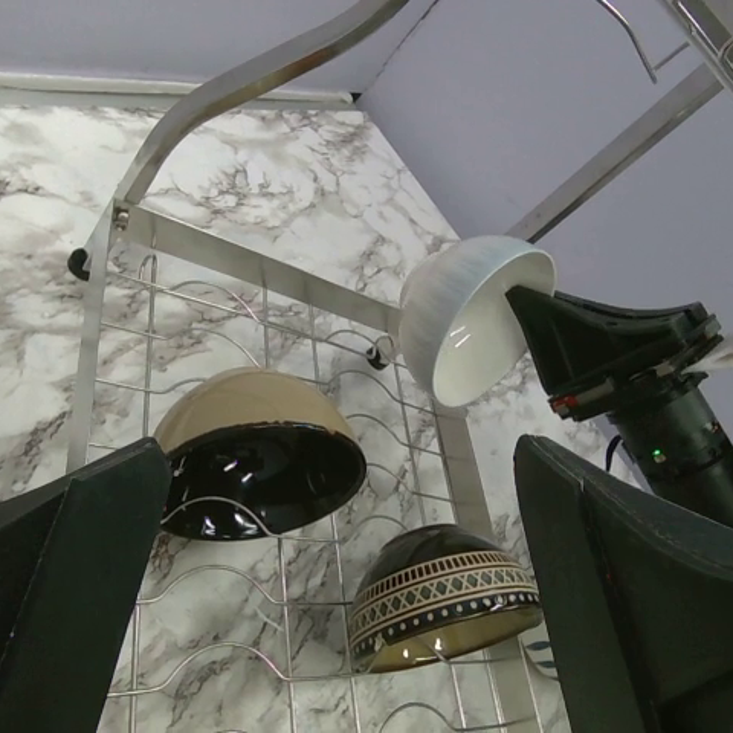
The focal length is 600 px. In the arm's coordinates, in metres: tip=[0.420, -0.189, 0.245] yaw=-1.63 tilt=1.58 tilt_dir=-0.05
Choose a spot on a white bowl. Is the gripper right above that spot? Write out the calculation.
White bowl: at (463, 342)
Going straight down, the gripper lands at: (63, 659)
Gap right in the image ≈ 0.180 m
Gap up in the image ≈ 0.221 m
Image right, in the arm's axes = (cos(yaw), sin(yaw)) = (cos(-1.63), sin(-1.63)) = (-0.059, -0.998)
Image up, in the arm's axes = (-sin(yaw), cos(yaw)) = (0.998, -0.059)
Move = gap right * image right + gap up * image up = 0.180 * (-0.059, -0.998) + 0.221 * (0.998, -0.059) = (0.210, -0.193) m
Target = tip + move = (0.420, -0.189) + (0.210, -0.193) = (0.630, -0.382) m
Length of the move = sqrt(0.210^2 + (-0.193)^2) = 0.285 m
Lined up (within 0.02 m)? 0.285 >= 0.02, so no
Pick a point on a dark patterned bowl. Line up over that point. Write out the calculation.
Dark patterned bowl: at (443, 594)
Going straight down, the gripper lands at: (63, 659)
Gap right in the image ≈ 0.141 m
Gap up in the image ≈ 0.027 m
Image right, in the arm's axes = (cos(yaw), sin(yaw)) = (cos(-1.63), sin(-1.63)) = (-0.059, -0.998)
Image up, in the arm's axes = (-sin(yaw), cos(yaw)) = (0.998, -0.059)
Move = gap right * image right + gap up * image up = 0.141 * (-0.059, -0.998) + 0.027 * (0.998, -0.059) = (0.019, -0.142) m
Target = tip + move = (0.420, -0.189) + (0.019, -0.142) = (0.439, -0.331) m
Length of the move = sqrt(0.019^2 + (-0.142)^2) = 0.143 m
Already lined up (within 0.02 m)? 0.143 >= 0.02, so no
